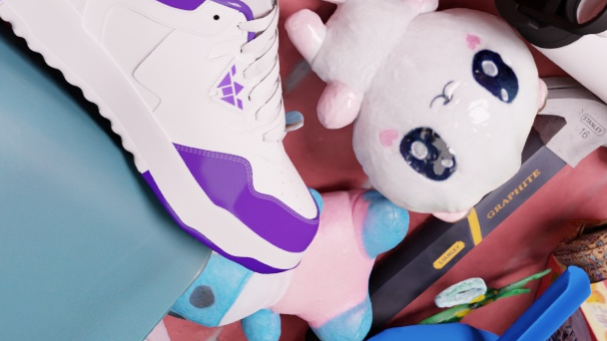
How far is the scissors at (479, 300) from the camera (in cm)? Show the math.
Edges: (418, 323), (548, 269)
Physical size across the view ≈ 11.3 cm
Apparent size = √((548 − 418)² + (323 − 269)²) = 141 px
Focal length ≈ 920 px
Depth = focal length × physical size / apparent size = 920 × 11.3 / 141 = 73.7 cm
